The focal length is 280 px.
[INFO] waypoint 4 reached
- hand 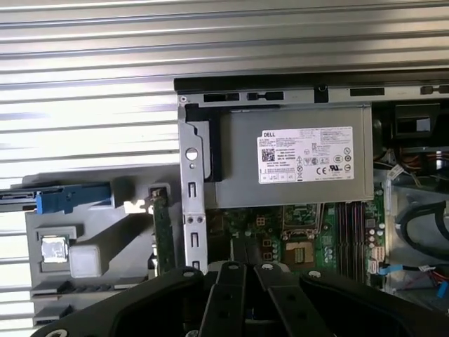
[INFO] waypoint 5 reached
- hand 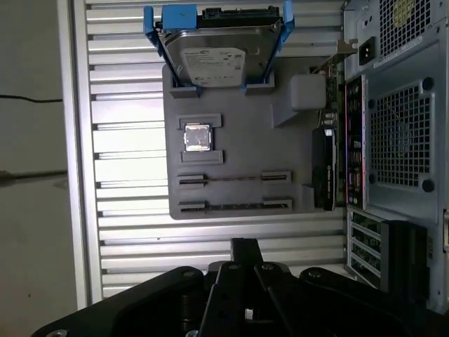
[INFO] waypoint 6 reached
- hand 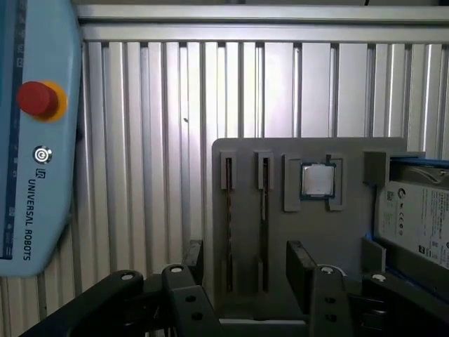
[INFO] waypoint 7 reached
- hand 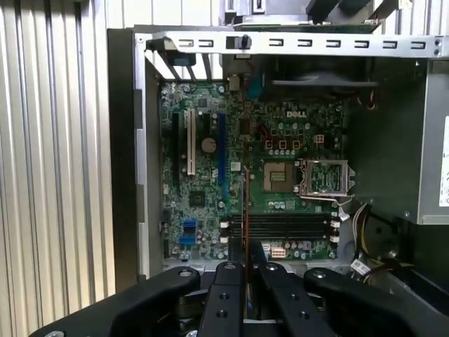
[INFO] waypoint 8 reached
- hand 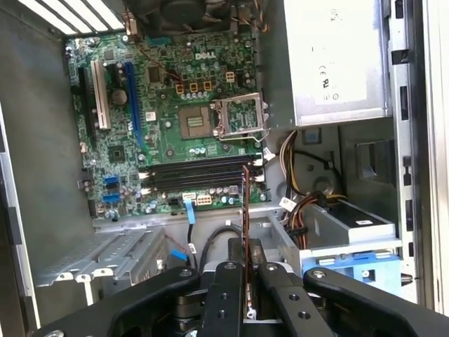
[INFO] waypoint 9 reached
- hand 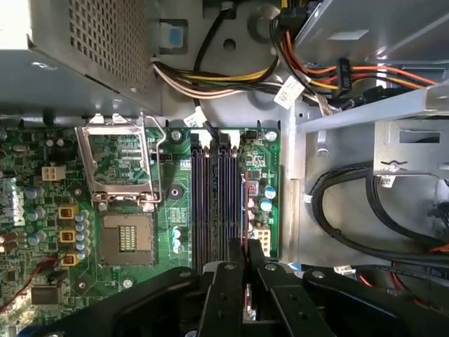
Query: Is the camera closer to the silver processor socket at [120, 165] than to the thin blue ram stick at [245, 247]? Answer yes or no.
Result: no
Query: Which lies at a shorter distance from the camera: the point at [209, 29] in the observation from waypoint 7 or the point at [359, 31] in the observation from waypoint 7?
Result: It's the point at [209, 29] in the observation from waypoint 7.
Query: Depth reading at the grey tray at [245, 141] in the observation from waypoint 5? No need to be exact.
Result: Estimated at 365mm.
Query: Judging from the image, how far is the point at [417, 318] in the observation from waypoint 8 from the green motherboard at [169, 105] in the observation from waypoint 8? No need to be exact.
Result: About 339mm, straight-line.
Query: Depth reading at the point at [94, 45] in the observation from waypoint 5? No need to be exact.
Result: Roughly 366mm.
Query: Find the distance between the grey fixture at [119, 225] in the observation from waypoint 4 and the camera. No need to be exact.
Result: Roughly 319mm.
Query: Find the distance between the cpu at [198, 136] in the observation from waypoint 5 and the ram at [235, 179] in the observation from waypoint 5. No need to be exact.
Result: Best guess: 73mm.
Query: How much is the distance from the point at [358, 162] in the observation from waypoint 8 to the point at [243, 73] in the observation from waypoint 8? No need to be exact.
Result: Best guess: 197mm.
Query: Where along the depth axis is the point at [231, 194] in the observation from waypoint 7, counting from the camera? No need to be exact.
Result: The depth is 378mm.
